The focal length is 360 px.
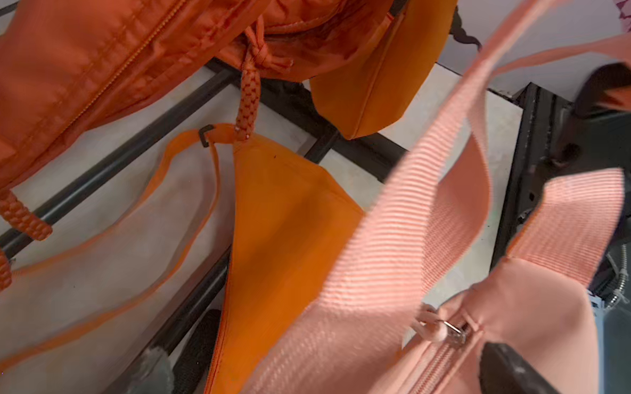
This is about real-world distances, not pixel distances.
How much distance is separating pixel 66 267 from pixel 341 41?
1.025ft

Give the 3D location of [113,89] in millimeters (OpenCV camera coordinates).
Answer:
(-77, -39, 135)

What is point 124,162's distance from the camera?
0.402 m

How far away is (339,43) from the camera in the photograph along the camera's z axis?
288mm

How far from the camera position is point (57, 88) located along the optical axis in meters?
0.127

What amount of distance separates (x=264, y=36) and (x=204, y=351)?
0.829ft

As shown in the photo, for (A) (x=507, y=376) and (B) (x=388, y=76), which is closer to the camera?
(A) (x=507, y=376)

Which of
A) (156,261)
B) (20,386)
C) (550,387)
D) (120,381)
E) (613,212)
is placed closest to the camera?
(550,387)

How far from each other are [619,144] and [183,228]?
355 mm

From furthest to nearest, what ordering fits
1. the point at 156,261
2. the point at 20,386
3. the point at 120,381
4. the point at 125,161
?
the point at 125,161 > the point at 156,261 > the point at 20,386 > the point at 120,381

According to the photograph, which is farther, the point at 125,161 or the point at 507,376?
the point at 125,161

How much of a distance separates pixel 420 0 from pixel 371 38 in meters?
0.046

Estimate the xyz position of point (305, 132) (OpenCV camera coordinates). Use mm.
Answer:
(-12, -85, 482)

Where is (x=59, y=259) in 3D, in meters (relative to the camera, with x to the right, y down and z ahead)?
(-0.235, 0.052, 0.340)

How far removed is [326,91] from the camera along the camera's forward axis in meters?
0.369

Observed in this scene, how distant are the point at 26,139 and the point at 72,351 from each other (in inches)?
9.32

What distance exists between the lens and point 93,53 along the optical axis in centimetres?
12.2

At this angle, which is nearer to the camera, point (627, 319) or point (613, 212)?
point (613, 212)

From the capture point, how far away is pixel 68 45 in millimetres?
120

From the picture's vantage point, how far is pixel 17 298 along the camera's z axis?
318 millimetres

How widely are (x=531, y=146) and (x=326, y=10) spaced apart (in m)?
0.433

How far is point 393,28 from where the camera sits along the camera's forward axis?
293 millimetres

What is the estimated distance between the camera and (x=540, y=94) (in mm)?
624
